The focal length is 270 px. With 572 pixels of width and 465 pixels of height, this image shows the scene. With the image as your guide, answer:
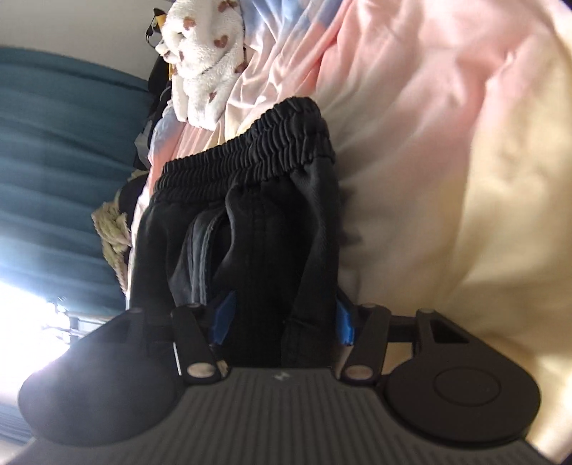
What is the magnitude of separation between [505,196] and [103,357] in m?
0.153

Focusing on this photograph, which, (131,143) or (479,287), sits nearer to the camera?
(479,287)

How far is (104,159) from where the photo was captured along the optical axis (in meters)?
1.452

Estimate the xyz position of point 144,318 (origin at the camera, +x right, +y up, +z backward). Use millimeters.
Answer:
(-44, -28, -76)

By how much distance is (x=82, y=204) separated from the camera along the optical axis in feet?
4.527

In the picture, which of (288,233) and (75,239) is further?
(75,239)

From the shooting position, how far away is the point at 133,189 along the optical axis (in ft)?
4.091

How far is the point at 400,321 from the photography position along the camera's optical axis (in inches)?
3.22

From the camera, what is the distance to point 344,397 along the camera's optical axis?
47 millimetres

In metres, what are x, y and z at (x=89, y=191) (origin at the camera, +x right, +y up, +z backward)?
(-1.242, 0.253, -1.405)

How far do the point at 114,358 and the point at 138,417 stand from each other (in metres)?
0.022

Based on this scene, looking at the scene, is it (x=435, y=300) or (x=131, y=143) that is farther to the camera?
(x=131, y=143)

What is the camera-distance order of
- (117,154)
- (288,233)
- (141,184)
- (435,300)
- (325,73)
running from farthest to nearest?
(117,154)
(141,184)
(325,73)
(288,233)
(435,300)

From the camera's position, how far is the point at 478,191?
0.310 feet

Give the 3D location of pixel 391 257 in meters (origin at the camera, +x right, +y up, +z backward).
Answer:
(0.059, -0.014, -0.132)

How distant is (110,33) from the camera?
105.9cm

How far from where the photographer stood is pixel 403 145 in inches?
5.19

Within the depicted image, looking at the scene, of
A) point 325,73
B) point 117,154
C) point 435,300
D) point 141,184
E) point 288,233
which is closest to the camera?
point 435,300

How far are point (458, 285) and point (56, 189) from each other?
192.8cm

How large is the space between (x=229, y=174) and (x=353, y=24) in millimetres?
171

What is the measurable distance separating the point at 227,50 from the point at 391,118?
30.2 cm

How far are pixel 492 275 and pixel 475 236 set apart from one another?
0.020m

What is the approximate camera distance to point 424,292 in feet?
0.372
